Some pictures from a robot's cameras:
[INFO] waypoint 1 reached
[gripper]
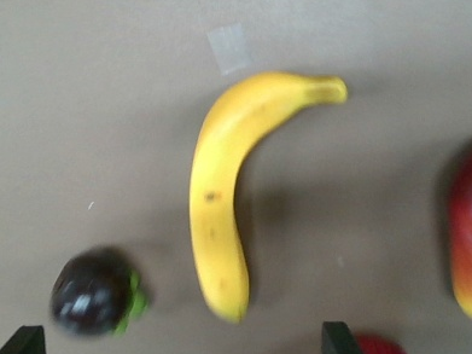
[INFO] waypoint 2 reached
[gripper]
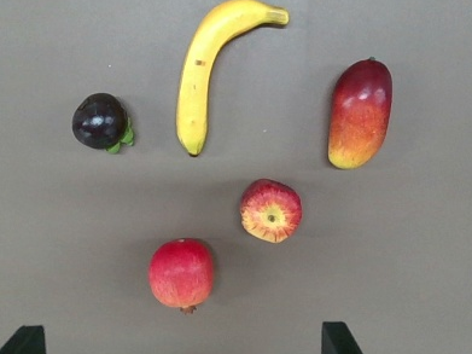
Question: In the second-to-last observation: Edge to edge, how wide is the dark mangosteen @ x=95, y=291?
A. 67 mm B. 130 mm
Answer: A

